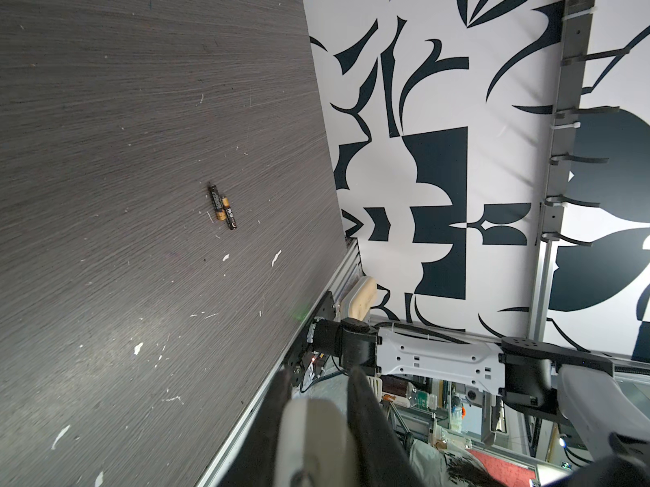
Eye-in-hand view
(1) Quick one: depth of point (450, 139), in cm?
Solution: About 59.0 cm.
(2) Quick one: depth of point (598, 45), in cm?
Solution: About 44.1 cm.
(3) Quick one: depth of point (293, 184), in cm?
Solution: About 51.3 cm.
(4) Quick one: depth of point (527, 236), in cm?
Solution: About 61.9 cm.
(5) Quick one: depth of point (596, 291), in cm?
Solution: About 61.6 cm.
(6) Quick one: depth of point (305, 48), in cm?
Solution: About 53.3 cm.
